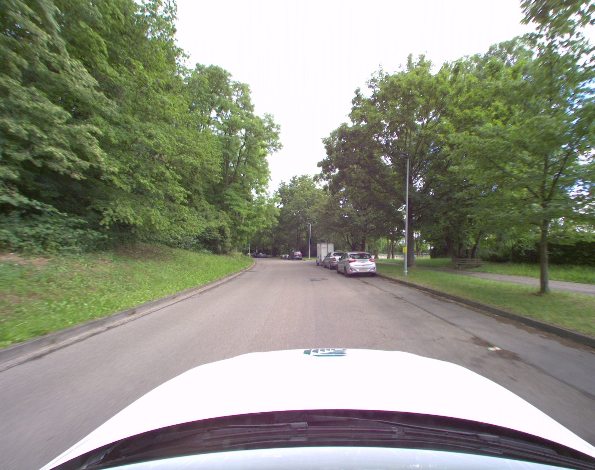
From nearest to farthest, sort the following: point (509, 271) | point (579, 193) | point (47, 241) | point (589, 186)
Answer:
point (589, 186) < point (579, 193) < point (47, 241) < point (509, 271)

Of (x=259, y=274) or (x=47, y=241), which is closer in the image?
(x=47, y=241)

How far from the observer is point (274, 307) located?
24.0 ft

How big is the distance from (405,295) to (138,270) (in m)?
9.83

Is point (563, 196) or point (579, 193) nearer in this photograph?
point (579, 193)

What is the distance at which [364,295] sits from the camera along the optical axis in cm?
882

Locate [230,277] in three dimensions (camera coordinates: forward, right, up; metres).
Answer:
(15.70, -3.81, -2.45)

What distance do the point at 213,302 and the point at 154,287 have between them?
8.17ft

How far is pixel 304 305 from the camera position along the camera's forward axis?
7.44m

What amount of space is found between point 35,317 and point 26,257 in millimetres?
3951

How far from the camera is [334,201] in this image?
2474 cm

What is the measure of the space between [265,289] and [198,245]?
11.8m

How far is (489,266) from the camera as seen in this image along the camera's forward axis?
19.9m

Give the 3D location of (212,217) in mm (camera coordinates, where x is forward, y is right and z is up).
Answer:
(22878, -6911, 1417)

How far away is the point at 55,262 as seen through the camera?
8564 mm

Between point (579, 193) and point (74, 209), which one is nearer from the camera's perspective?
point (579, 193)

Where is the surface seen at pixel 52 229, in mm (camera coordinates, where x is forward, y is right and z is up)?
(8713, -7272, 127)

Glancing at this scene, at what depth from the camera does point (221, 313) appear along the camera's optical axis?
682cm

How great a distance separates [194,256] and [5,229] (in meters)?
10.8

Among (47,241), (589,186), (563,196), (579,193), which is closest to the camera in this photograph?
(589,186)

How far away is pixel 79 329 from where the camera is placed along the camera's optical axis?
207 inches

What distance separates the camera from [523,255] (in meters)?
19.3

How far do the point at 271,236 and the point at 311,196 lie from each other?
29829 millimetres
